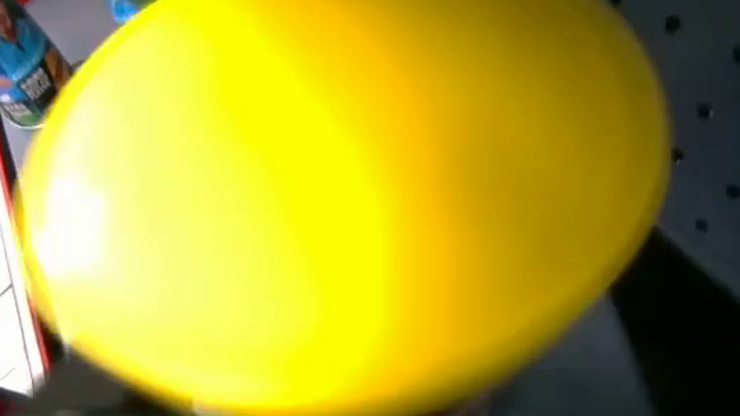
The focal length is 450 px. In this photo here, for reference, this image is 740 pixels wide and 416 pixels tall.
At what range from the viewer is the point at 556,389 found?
0.716ft

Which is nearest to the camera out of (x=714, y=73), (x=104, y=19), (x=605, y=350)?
(x=714, y=73)

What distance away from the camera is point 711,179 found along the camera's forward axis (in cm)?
18.8

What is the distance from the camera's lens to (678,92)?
18.1 cm

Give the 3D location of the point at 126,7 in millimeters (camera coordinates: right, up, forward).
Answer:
(-190, 157, 360)

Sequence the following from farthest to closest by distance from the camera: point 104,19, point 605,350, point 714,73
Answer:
1. point 104,19
2. point 605,350
3. point 714,73

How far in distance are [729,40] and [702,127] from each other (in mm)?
36

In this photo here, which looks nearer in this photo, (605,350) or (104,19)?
(605,350)

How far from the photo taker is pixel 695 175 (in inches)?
7.59

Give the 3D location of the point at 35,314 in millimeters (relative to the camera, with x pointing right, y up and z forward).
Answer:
(-213, -68, 290)

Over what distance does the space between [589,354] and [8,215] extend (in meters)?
0.401

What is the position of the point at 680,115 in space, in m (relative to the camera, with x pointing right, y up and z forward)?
(0.128, 0.038, 0.185)

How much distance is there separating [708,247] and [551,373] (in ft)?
0.307

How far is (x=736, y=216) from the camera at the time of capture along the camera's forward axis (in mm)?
187

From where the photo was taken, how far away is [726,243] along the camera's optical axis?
0.196m

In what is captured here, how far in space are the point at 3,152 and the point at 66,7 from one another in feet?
0.734

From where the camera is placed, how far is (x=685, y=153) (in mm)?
191

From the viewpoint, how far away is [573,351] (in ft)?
0.746

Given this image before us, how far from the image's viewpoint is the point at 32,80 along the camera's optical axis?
0.360 m

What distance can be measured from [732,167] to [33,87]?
45.6 centimetres

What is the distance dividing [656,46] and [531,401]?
0.546ft

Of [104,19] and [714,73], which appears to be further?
[104,19]
